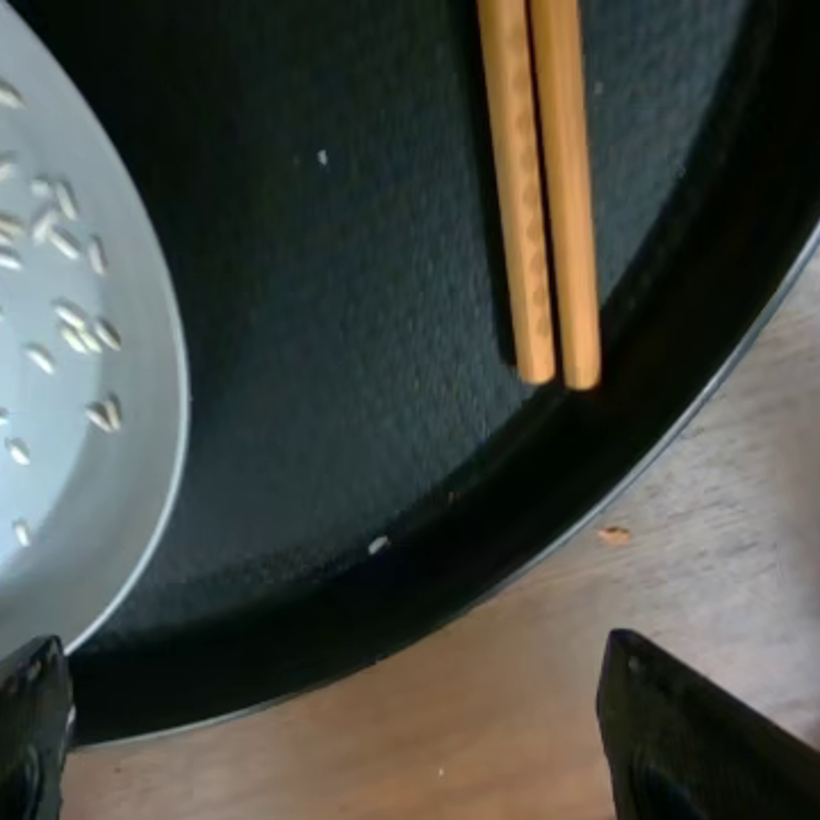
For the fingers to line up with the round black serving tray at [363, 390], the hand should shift 6 mm to the right.
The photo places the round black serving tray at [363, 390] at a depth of 172 mm.
